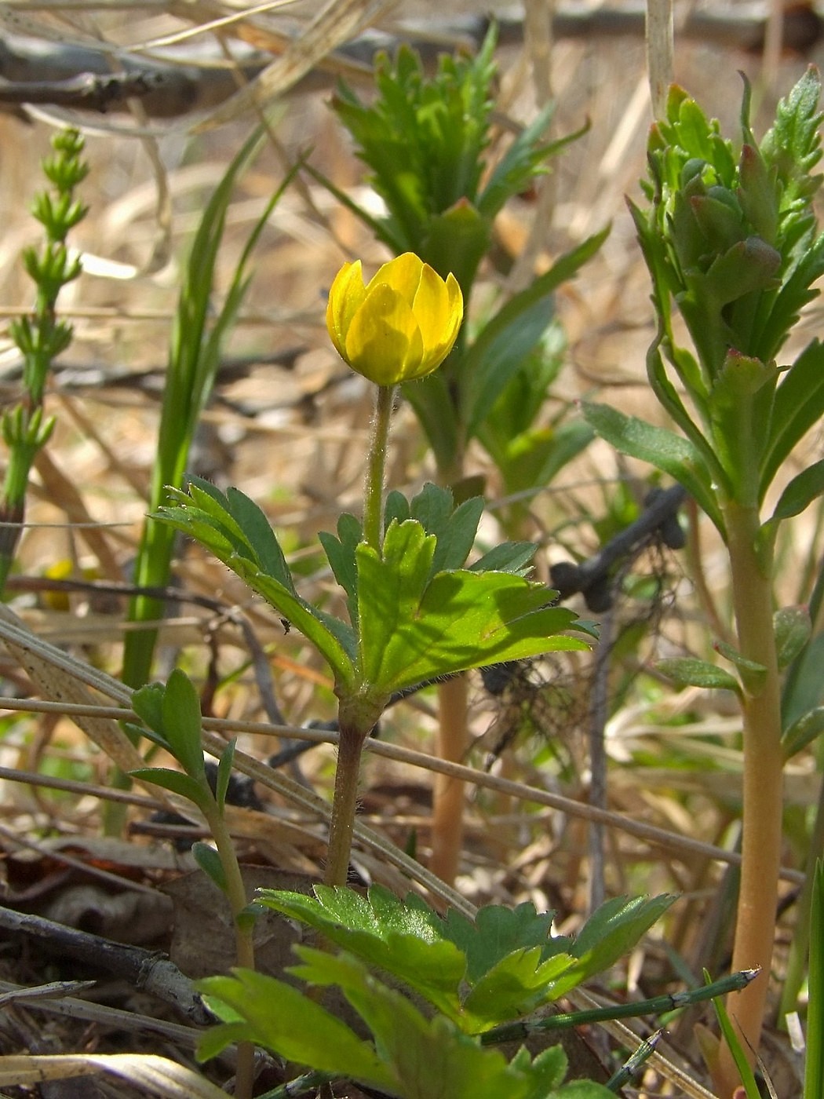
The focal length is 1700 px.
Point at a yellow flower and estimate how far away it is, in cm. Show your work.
Position in the image: (395, 319)
Endpoints: (326, 326), (463, 311)
Span in pixels = √((463 - 326)² + (326 - 311)²) = 138 px
Actual span ≈ 1.6 cm
Depth = focal length · actual span / span in pixels = 1700 · 1.6 / 138 = 19.7 cm
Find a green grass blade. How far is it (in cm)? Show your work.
Position in the image: (189, 395)
Endpoints: (128, 680), (255, 135)
Span in pixels = √((255 - 128)² + (680 - 135)²) = 560 px
Actual span ≈ 9.1 cm
Depth = focal length · actual span / span in pixels = 1700 · 9.1 / 560 = 27.6 cm
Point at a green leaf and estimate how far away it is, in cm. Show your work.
Position in the image: (516, 334)
Endpoints: (466, 433), (609, 227)
Span in pixels = √((609 - 466)² + (433 - 227)²) = 251 px
Actual span ≈ 4.0 cm
Depth = focal length · actual span / span in pixels = 1700 · 4.0 / 251 = 27.1 cm
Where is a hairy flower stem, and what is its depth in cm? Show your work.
Position in the image: (343, 805)
Endpoints: (334, 884), (351, 728)
Span in pixels = √((351 - 334)² + (884 - 728)²) = 157 px
Actual span ≈ 1.9 cm
Depth = focal length · actual span / span in pixels = 1700 · 1.9 / 157 = 20.6 cm
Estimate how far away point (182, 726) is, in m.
0.199
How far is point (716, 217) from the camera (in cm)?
20.6
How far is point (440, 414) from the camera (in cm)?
26.2
